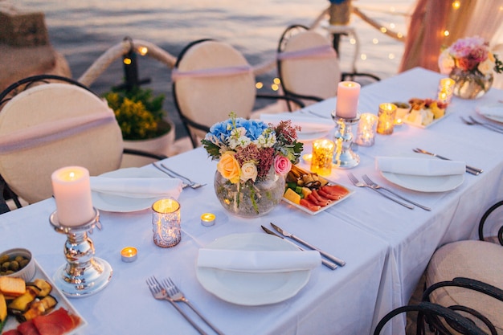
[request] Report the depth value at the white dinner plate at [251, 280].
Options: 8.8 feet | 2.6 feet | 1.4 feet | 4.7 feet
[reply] 4.7 feet
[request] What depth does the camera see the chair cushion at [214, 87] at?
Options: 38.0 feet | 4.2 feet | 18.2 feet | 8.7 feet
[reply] 8.7 feet
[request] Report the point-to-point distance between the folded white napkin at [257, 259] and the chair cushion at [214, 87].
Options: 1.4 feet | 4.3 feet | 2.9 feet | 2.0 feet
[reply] 4.3 feet
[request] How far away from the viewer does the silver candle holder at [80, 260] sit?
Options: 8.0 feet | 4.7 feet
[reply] 4.7 feet
